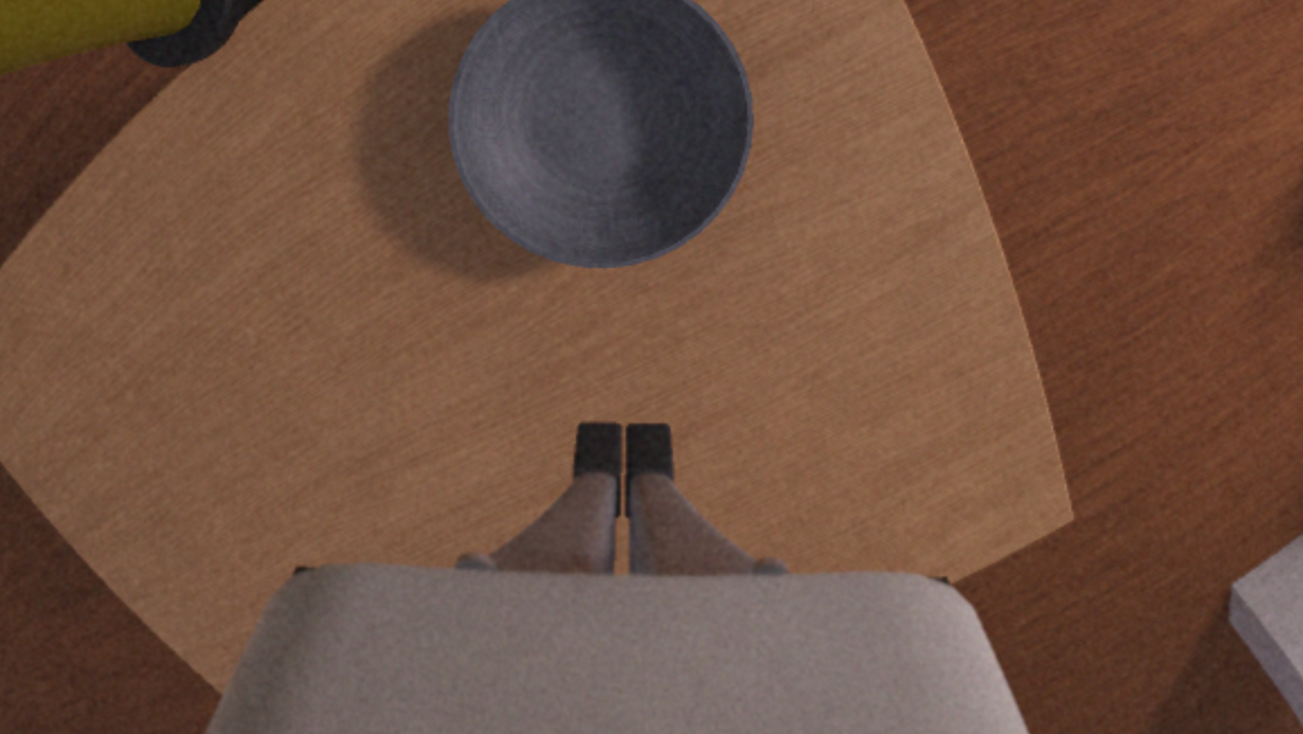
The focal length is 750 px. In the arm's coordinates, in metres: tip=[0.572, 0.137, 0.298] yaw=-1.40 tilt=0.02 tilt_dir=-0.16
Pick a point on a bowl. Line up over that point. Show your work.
Bowl: at (601, 118)
Going straight down, the gripper lands at: (625, 142)
Offset right in the image ≈ -0.013 m
Offset up in the image ≈ 0.013 m
Image right, in the arm's axes = (cos(yaw), sin(yaw)) = (cos(-1.40), sin(-1.40)) = (0.170, -0.985)
Image up, in the arm's axes = (-sin(yaw), cos(yaw)) = (0.985, 0.170)
Move = offset right * image right + offset up * image up = -0.013 * (0.170, -0.985) + 0.013 * (0.985, 0.170) = (0.011, 0.015) m
Target = tip + move = (0.572, 0.137) + (0.011, 0.015) = (0.583, 0.152) m
Distance to move = sqrt(0.011^2 + 0.015^2) = 0.019 m
Lined up already (within 0.02 m)? 0.019 < 0.02, so yes
